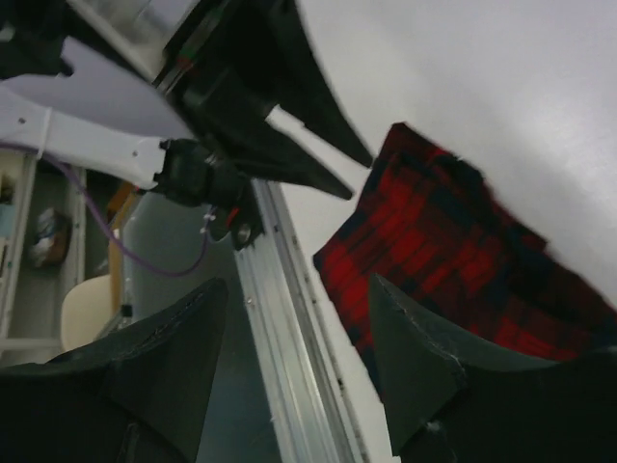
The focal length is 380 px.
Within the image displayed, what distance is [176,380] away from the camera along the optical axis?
0.09 m

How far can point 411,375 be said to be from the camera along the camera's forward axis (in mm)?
87

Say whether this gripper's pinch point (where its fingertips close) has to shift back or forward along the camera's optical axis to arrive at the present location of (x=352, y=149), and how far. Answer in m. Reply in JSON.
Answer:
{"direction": "forward", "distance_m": 0.088}

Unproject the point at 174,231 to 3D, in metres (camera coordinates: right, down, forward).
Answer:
(-0.282, -0.005, 0.786)

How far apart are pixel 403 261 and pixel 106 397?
0.917 feet

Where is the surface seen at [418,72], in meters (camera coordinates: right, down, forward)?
(0.116, -0.172, 0.404)

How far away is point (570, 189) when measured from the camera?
28.2cm

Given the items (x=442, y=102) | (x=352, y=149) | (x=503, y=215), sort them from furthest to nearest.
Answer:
(x=442, y=102)
(x=503, y=215)
(x=352, y=149)

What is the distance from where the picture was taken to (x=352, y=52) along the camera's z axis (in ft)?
1.60

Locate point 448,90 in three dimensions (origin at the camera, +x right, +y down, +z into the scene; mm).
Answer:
(136, -142, 373)

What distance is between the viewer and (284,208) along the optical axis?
534 mm

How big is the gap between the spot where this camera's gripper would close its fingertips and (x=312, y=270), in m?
0.32

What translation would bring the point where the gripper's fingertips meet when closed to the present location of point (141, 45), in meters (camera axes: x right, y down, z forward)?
(-0.083, -0.118, 0.048)

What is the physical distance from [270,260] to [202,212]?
235 mm

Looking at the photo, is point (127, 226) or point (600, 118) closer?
point (600, 118)

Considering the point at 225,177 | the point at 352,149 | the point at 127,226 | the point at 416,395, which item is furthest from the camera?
the point at 127,226

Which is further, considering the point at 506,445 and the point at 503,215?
the point at 503,215

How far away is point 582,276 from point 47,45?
380 mm

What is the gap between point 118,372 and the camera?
2.59 inches

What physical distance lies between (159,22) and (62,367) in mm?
191

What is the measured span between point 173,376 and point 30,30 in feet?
0.76

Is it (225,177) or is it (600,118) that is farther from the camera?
(225,177)

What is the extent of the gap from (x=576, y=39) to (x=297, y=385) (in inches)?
16.98

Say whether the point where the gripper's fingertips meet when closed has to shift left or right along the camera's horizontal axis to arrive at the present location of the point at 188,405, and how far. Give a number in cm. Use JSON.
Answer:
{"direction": "left", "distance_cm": 2.8}

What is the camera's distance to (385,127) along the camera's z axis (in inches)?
16.76

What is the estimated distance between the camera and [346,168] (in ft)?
1.50

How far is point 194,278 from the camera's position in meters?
0.69
